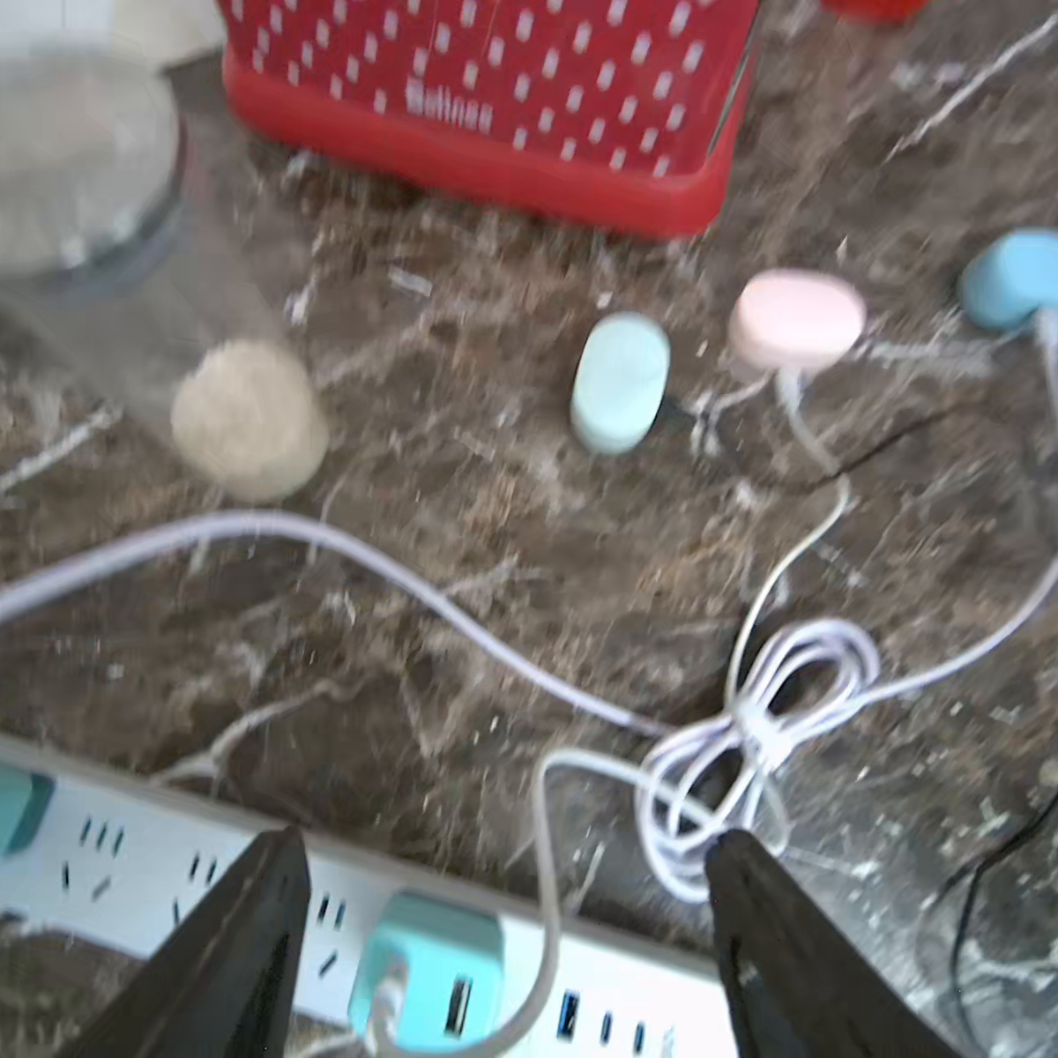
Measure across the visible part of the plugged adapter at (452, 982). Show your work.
True size ≈ 3.9 cm
Endpoints: (362, 957), (501, 997)
Apparent size = √((501 − 362)² + (997 − 957)²) = 145 px
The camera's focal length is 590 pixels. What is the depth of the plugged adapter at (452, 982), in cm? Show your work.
Distance = focal length × true size ÷ apparent size = 590 × 3.9 ÷ 145 = 15.9 cm
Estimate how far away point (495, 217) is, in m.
0.331
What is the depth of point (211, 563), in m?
0.272
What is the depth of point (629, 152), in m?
0.279
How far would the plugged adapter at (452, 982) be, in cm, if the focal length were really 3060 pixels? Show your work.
Distance = focal length × true size ÷ apparent size = 3060 × 3.9 ÷ 145 = 82.3 cm
